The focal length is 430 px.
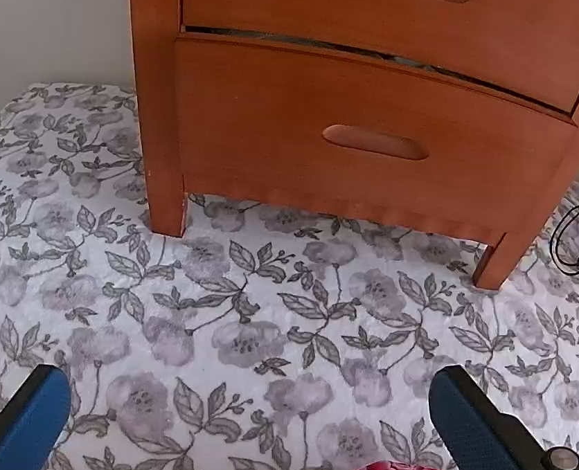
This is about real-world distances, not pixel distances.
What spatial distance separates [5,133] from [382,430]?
762 mm

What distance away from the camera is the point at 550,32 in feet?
0.983

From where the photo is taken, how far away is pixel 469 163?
402mm

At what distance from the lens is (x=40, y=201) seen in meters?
0.539

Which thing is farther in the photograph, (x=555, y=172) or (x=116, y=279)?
(x=116, y=279)

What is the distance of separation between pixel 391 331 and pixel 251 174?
0.783ft

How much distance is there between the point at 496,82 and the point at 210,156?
0.296m

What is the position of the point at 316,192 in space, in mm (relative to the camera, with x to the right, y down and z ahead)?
(29, -46, 454)

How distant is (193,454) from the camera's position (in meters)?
0.353

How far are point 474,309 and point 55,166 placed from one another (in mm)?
645

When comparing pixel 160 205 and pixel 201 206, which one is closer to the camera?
pixel 160 205

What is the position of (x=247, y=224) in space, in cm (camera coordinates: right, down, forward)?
(-5.5, -1.4, 55.9)

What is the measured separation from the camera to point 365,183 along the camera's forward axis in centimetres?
44.0

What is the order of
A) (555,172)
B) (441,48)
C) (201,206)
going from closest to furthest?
(441,48) < (555,172) < (201,206)

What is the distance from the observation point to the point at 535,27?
0.300 metres

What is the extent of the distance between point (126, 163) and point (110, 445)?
1.377 ft

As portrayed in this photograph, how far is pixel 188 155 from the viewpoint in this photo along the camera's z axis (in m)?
0.435

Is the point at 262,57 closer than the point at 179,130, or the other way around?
the point at 262,57

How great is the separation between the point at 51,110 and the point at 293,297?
1.928 ft

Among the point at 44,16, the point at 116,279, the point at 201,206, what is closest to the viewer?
the point at 116,279

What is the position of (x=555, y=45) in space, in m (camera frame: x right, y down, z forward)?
(0.246, -0.173, 0.307)

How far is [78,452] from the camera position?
330mm

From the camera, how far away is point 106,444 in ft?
1.124
